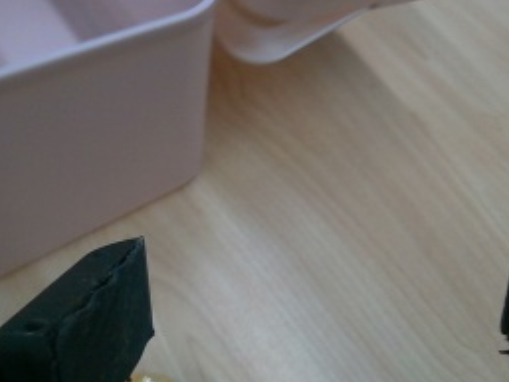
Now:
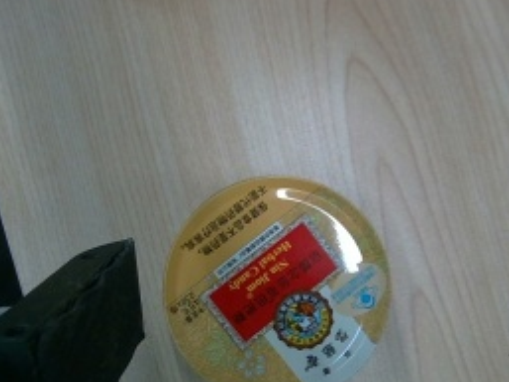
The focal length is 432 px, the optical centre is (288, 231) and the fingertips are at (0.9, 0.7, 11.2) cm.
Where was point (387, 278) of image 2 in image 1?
out of view
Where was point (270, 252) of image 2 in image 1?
out of view
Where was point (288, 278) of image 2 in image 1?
out of view
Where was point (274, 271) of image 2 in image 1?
out of view
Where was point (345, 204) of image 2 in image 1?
[160, 378]
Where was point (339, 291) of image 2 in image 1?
out of view
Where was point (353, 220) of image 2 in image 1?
out of view
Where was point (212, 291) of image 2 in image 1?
out of view
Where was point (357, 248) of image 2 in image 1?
out of view
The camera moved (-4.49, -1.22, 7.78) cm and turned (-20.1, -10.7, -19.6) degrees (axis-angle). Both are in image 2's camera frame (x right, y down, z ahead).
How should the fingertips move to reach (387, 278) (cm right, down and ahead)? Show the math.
Same point in image 1: out of view, so can't triangulate
Depth by eye: about 13.3 cm
Right of the camera = (x - centre x) * depth / focal length = (387 - 288) * 13.3 / 432 = 3.0 cm
Down from the camera = (y - centre y) * depth / focal length = (278 - 231) * 13.3 / 432 = 1.4 cm
Offset = (right, down, depth) - fingertips = (3.0, 1.4, 13.3) - (0.9, 0.7, 11.2) = (2.1, 0.7, 2.1) cm
Is that point where the fingertips would close? no
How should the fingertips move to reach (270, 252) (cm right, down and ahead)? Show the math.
Same point in image 1: out of view, so can't triangulate
Depth by eye: about 12.9 cm
Right of the camera = (x - centre x) * depth / focal length = (270 - 288) * 12.9 / 432 = -0.5 cm
Down from the camera = (y - centre y) * depth / focal length = (252 - 231) * 12.9 / 432 = 0.6 cm
Offset = (right, down, depth) - fingertips = (-0.5, 0.6, 12.9) - (0.9, 0.7, 11.2) = (-1.4, -0.1, 1.7) cm
Is that point where the fingertips would close? no
